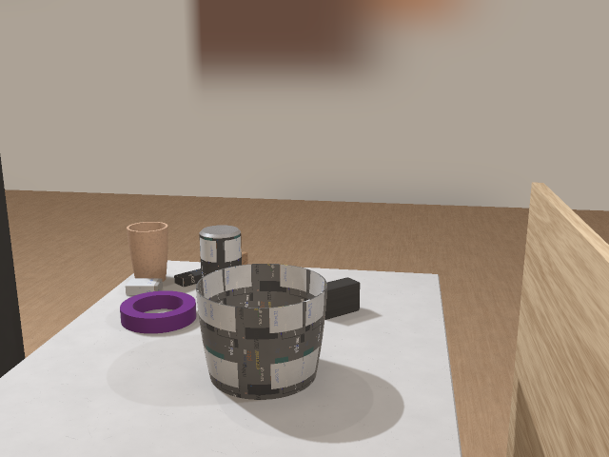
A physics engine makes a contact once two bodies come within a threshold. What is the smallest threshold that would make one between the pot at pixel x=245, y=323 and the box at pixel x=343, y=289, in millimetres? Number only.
113
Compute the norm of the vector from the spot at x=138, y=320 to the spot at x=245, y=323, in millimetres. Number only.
277
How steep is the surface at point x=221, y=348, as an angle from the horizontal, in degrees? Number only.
84
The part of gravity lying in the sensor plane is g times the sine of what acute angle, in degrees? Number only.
75
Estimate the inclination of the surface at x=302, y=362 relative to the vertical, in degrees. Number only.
8
